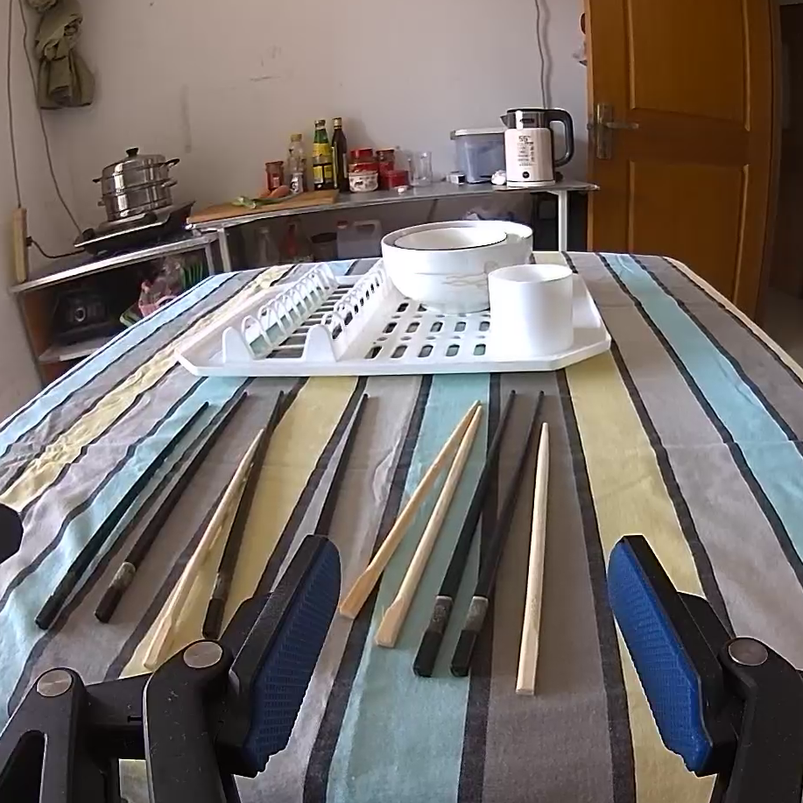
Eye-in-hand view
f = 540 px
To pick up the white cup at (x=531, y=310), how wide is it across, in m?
0.064
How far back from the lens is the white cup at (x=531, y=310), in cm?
40.4
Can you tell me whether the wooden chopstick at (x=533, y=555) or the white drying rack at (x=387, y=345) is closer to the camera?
wooden chopstick
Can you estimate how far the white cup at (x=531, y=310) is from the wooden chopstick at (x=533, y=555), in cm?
21.6
